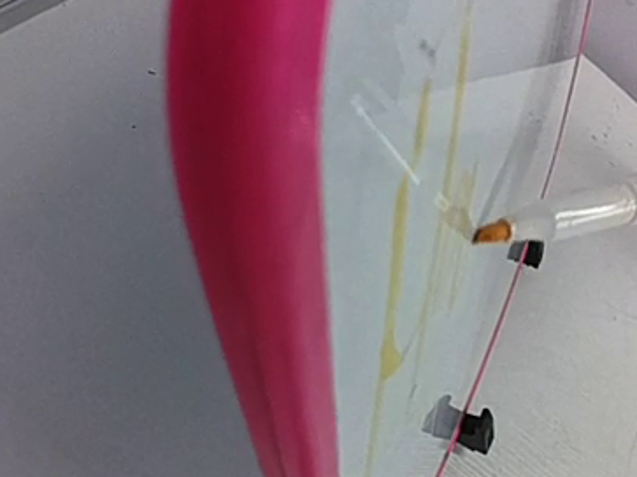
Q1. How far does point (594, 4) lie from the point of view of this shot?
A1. Around 65.7cm.

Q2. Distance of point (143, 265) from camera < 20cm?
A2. No.

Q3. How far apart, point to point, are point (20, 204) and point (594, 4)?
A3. Around 67.8cm.

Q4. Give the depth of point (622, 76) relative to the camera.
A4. Around 68.8cm.

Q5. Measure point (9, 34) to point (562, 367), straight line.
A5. Around 45.7cm.

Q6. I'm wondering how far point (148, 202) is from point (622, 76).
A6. Around 63.3cm.

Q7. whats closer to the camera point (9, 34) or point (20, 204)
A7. Point (20, 204).

